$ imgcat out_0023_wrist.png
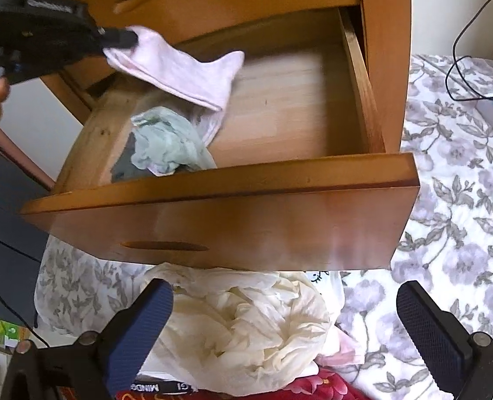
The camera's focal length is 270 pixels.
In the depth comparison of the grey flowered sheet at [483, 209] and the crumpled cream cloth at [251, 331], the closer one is the crumpled cream cloth.
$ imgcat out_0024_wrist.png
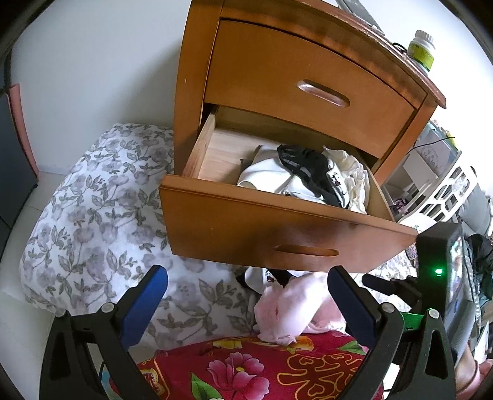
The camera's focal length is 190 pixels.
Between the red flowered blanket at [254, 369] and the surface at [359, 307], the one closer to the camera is the surface at [359, 307].
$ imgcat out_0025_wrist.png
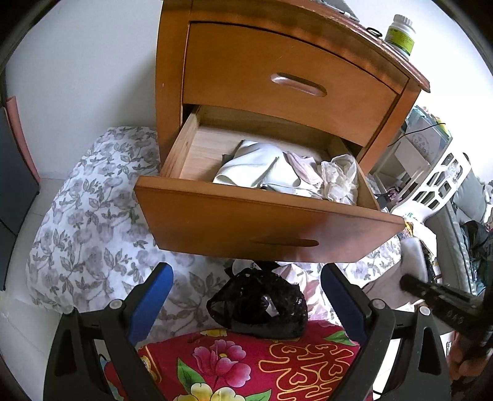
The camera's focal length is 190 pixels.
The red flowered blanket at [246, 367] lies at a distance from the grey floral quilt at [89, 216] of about 50.4cm.
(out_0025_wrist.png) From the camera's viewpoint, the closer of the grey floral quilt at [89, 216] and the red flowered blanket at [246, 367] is the red flowered blanket.
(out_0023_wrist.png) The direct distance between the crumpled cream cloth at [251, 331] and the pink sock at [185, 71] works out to 25.3cm.
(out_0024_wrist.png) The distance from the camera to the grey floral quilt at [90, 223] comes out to 36.5cm.
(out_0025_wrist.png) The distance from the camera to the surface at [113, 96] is 51.3cm.
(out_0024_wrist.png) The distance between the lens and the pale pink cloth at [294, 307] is 27.5cm.
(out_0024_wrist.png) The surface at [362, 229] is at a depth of 20.2cm.
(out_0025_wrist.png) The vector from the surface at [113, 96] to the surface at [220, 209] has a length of 76.1cm.
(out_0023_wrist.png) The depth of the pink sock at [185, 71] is 24.3cm.
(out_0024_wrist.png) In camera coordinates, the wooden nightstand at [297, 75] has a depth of 24.3cm.
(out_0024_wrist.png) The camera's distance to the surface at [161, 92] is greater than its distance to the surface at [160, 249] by 20.2cm.
